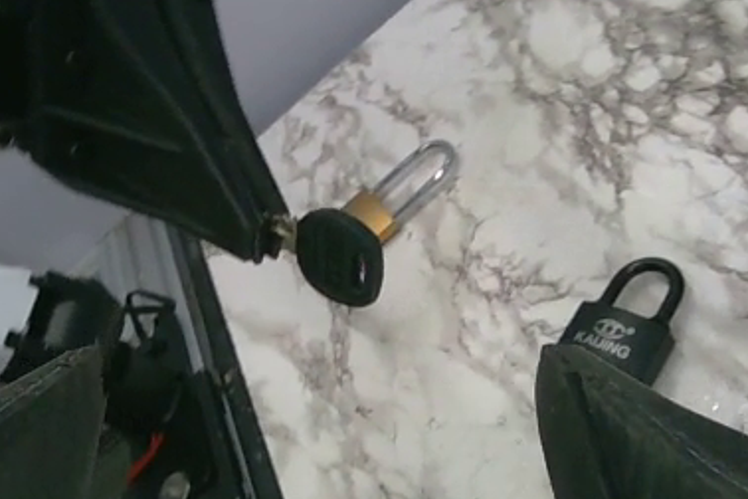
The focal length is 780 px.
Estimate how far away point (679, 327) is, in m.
0.412
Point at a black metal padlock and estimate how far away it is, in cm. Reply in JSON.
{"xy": [636, 343], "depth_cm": 39.3}
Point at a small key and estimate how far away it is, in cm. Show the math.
Pixel: (337, 250)
Opposite edges: (302, 218), (378, 294)
Span in the image = sqrt((378 - 302)^2 + (294 - 218)^2) = 107 px
True span ≈ 3.0 cm
Depth = focal length * true span / span in the image = 780 * 3.0 / 107 = 21.9 cm
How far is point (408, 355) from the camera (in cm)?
51.3
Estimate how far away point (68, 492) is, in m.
0.127
